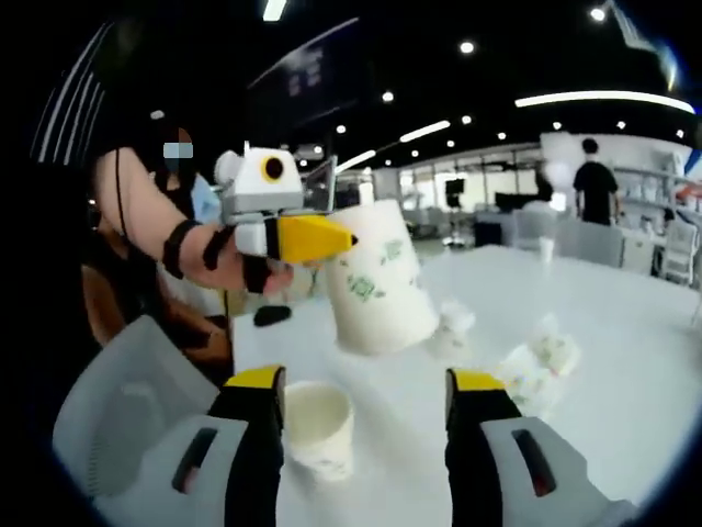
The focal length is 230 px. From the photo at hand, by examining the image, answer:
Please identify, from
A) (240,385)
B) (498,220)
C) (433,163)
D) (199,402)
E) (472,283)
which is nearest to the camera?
(240,385)

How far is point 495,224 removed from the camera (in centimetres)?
371.5

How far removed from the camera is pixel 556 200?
79.15 inches

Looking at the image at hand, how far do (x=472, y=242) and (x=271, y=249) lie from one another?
197.85 inches

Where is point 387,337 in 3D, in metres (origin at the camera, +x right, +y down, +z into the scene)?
(0.014, 0.040, 0.128)

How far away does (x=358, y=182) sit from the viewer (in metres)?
5.464

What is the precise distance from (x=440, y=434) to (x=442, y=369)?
120 millimetres

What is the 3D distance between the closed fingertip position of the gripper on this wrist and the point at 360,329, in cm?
2.3

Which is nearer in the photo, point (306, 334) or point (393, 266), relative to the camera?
point (393, 266)

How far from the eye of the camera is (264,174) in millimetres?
188

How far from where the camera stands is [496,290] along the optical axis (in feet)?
1.818

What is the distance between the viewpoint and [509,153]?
4151mm

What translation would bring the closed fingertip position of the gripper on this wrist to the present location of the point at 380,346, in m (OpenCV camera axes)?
(-0.001, -0.009, 0.003)

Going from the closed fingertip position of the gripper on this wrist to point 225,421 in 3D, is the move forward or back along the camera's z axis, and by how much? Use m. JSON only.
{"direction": "back", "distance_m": 0.072}

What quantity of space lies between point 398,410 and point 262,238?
247mm

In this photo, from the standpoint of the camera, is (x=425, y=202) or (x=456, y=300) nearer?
(x=456, y=300)

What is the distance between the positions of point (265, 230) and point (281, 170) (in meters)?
0.092

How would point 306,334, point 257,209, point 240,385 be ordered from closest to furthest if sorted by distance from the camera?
point 240,385
point 257,209
point 306,334

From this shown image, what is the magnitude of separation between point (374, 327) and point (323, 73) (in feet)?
2.372

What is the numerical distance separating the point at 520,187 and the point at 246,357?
5818 millimetres

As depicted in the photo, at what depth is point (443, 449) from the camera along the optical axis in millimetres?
176

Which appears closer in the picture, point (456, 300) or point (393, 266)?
point (393, 266)

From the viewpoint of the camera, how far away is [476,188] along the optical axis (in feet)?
15.927

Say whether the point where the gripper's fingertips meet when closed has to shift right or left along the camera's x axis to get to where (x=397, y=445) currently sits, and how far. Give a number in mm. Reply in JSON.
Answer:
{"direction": "right", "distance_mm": 26}

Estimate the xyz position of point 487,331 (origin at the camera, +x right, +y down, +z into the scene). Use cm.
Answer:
(23.5, 12.0, 38.3)

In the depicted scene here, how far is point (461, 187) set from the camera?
416.5 centimetres

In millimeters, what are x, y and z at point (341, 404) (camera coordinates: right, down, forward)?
(-18, 113, 168)
